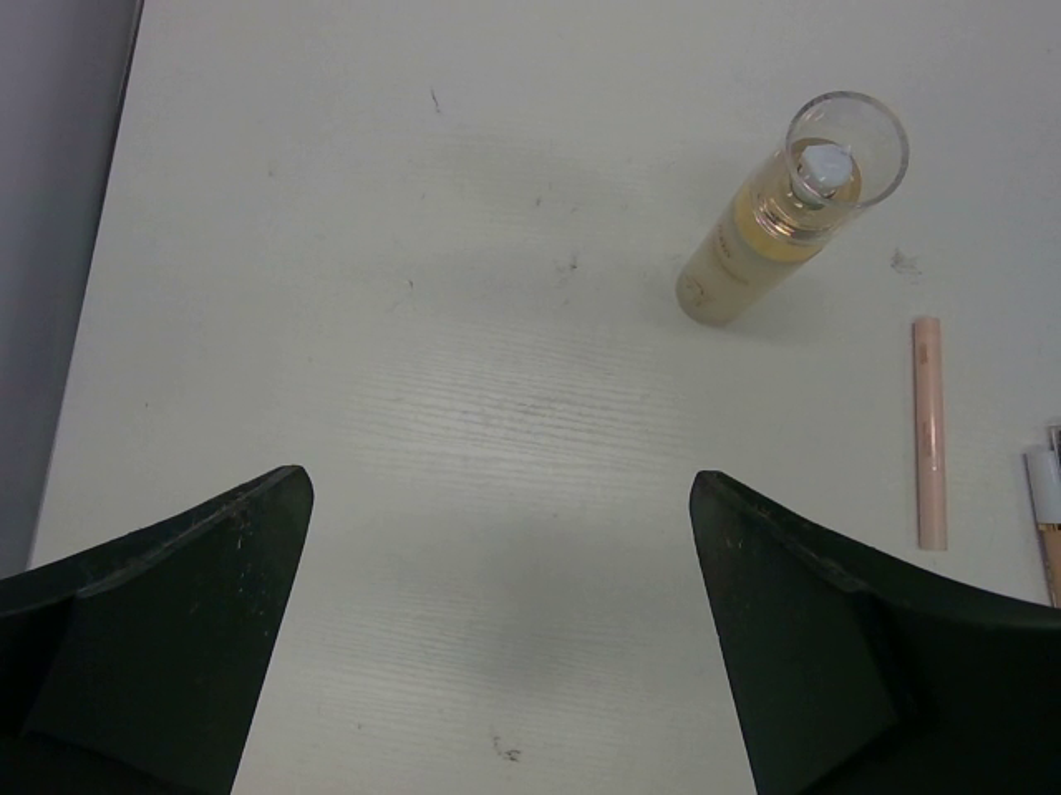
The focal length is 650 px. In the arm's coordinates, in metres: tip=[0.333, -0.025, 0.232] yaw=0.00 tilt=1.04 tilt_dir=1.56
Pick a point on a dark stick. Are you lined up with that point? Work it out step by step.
Dark stick: at (1045, 519)
Where the gripper would land if it went straight down: (512, 498)
Error right in the image ≈ 0.294 m
Error up in the image ≈ -0.012 m
Image right, in the arm's axes = (cos(yaw), sin(yaw)) = (cos(0.00), sin(0.00)) = (1.000, 0.000)
Image up, in the arm's axes = (-sin(yaw), cos(yaw)) = (0.000, 1.000)
Move = error right × image right + error up × image up = 0.294 × (1.000, 0.000) + (-0.012) × (0.000, 1.000) = (0.294, -0.012) m
Goal = tip + move = (0.333, -0.025) + (0.294, -0.012) = (0.627, -0.037) m
Distance to move = √(0.294² + (-0.012)²) = 0.294 m
Lined up (within 0.02 m)? 0.294 ≥ 0.02, so no
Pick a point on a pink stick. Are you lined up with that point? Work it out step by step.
Pink stick: at (929, 431)
Where the gripper would land if it went straight down: (512, 498)
Error right in the image ≈ 0.233 m
Error up in the image ≈ 0.037 m
Image right, in the arm's axes = (cos(yaw), sin(yaw)) = (cos(0.00), sin(0.00)) = (1.000, 0.000)
Image up, in the arm's axes = (-sin(yaw), cos(yaw)) = (0.000, 1.000)
Move = error right × image right + error up × image up = 0.233 × (1.000, 0.000) + 0.037 × (0.000, 1.000) = (0.233, 0.037) m
Goal = tip + move = (0.333, -0.025) + (0.233, 0.037) = (0.566, 0.012) m
Distance to move = √(0.233² + 0.037²) = 0.236 m
Lined up (within 0.02 m)? 0.236 ≥ 0.02, so no
